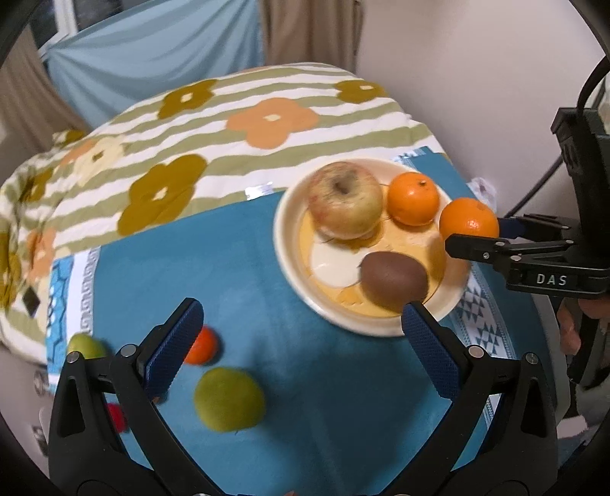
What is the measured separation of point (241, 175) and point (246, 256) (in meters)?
0.377

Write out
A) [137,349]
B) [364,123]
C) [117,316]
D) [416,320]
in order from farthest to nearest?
[364,123], [117,316], [416,320], [137,349]

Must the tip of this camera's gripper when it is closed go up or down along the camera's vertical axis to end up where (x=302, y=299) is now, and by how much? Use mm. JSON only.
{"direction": "down", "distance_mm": 25}

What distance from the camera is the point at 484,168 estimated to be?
0.619m

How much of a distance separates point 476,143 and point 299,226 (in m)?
0.782

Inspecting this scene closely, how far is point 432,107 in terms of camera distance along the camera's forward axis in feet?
2.440

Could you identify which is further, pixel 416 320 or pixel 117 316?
pixel 117 316

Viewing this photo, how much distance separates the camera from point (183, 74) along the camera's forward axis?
0.993m

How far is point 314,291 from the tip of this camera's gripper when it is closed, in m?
0.062

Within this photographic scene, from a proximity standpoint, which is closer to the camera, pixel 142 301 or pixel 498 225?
pixel 498 225

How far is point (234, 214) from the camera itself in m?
0.262

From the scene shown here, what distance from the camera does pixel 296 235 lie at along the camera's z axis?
231 mm

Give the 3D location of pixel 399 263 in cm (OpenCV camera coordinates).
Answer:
(7.9, 2.5, 18.2)

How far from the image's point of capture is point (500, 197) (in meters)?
0.586

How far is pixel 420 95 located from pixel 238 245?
97.2 centimetres

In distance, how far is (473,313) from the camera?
19.0cm

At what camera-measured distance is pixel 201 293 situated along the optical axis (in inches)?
8.26

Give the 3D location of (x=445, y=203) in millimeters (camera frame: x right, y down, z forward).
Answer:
(160, -33, 228)

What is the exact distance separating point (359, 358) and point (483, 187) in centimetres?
77.2

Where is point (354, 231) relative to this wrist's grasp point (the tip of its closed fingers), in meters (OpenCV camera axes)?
(0.044, -0.036, 0.066)

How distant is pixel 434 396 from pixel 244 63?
157.4 cm

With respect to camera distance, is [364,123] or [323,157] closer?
[323,157]

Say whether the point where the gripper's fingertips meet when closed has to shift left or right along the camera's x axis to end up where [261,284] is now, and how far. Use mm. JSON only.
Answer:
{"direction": "left", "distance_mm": 39}

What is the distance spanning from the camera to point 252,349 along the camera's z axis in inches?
7.19

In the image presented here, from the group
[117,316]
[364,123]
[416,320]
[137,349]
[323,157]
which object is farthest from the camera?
[364,123]

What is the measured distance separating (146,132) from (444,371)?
1005 mm

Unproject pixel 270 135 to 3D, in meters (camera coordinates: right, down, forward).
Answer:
(-0.094, -0.284, 0.635)
